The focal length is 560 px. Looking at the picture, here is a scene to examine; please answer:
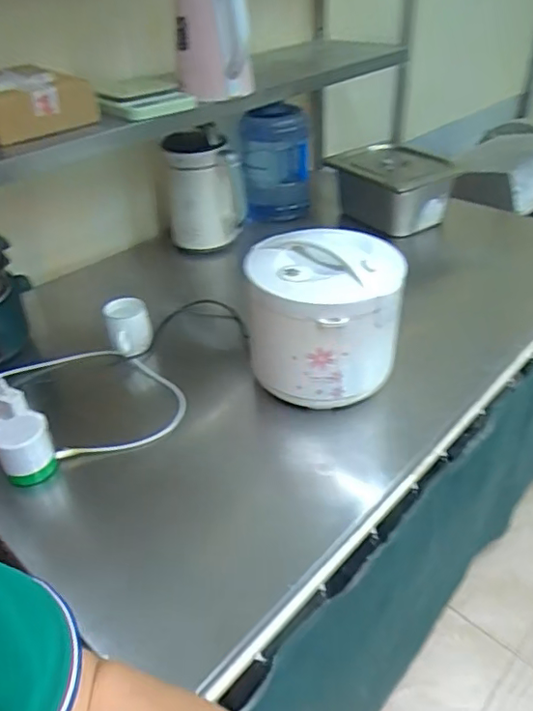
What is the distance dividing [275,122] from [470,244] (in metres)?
0.634

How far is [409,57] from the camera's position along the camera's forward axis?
4.998 ft

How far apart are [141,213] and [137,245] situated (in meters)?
0.089

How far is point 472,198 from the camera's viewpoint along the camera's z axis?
5.399 ft

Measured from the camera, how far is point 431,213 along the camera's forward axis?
61.73 inches

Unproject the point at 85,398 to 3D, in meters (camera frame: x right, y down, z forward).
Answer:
(-0.355, 0.084, 1.096)

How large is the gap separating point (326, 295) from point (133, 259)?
86.9 cm

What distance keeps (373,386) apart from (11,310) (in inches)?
28.72

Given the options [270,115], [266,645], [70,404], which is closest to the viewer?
[266,645]

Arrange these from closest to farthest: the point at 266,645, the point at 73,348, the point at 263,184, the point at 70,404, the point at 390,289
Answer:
the point at 266,645 → the point at 390,289 → the point at 70,404 → the point at 73,348 → the point at 263,184

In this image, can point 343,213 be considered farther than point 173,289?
Yes

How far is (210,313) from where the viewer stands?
1295 millimetres

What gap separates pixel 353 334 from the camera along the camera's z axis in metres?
0.870

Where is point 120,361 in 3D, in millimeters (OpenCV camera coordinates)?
(-292, 13, 1117)

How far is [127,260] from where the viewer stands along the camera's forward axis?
1.562 meters

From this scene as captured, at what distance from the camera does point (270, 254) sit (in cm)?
94.0

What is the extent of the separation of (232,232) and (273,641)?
1058 millimetres

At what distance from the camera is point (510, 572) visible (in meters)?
1.533

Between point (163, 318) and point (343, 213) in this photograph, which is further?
point (343, 213)

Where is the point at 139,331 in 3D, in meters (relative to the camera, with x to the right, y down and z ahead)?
(-0.255, -0.048, 1.125)

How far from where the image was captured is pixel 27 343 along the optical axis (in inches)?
46.20

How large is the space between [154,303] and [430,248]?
2.482ft

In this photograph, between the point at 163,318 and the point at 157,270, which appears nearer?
the point at 163,318
